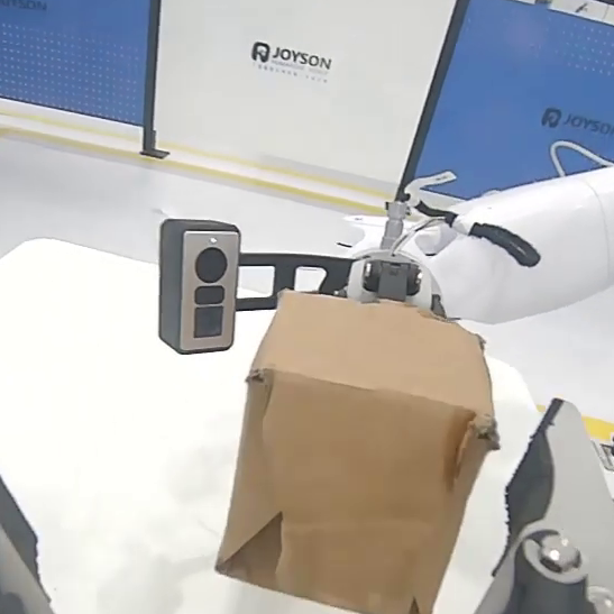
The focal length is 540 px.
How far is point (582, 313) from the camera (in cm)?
230.9
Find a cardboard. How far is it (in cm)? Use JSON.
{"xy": [366, 439], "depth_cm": 15.6}
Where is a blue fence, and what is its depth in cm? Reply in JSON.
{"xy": [17, 2], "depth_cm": 264.1}
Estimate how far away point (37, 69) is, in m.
2.82
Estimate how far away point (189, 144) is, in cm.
295.8
